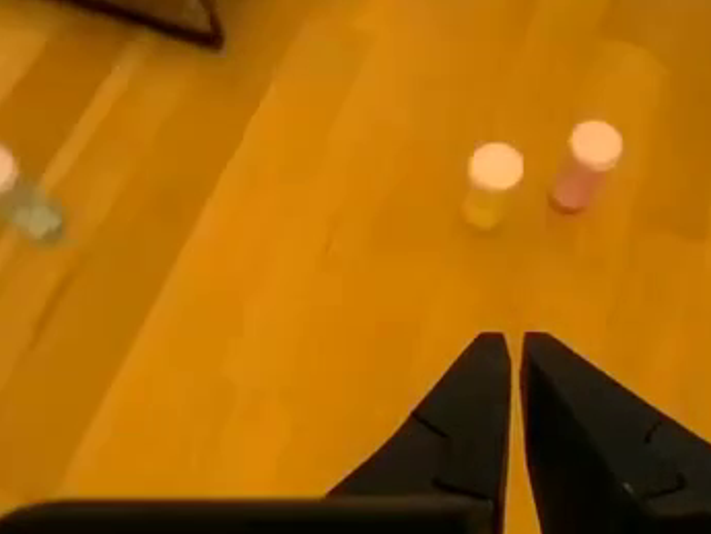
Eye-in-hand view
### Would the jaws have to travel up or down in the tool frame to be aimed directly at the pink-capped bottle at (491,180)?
down

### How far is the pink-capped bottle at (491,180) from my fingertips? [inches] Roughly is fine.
9

